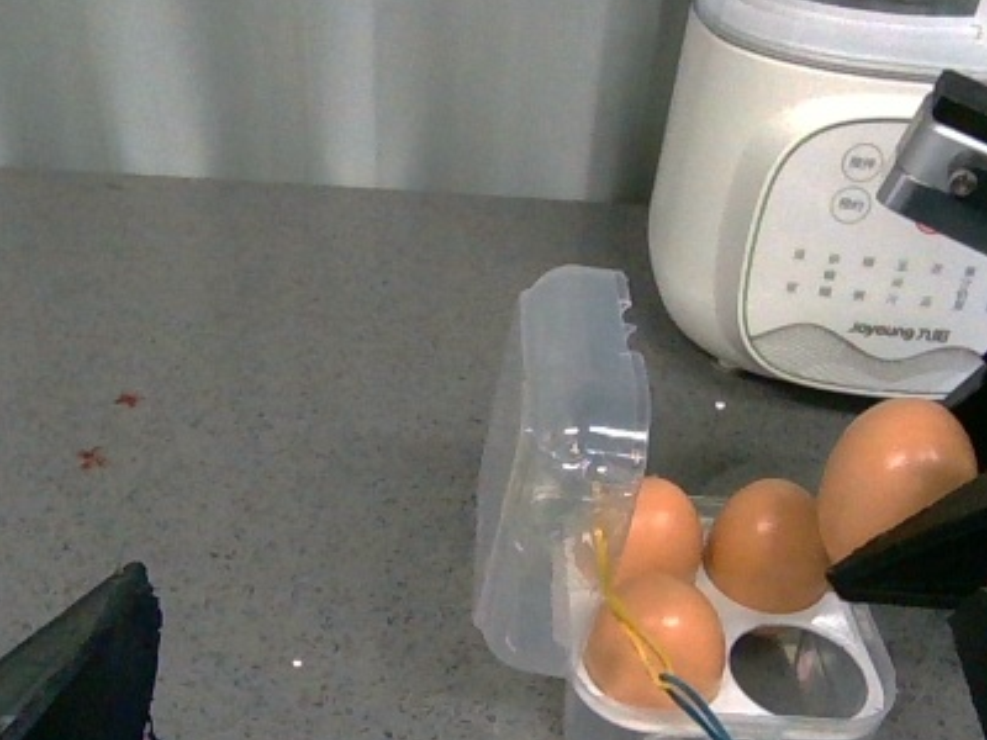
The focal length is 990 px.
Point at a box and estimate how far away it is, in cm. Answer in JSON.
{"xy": [669, 738], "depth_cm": 28.7}
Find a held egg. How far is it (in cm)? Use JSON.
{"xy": [899, 479], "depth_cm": 26.3}
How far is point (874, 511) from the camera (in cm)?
26.7
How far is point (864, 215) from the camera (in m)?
0.43
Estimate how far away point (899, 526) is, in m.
0.26
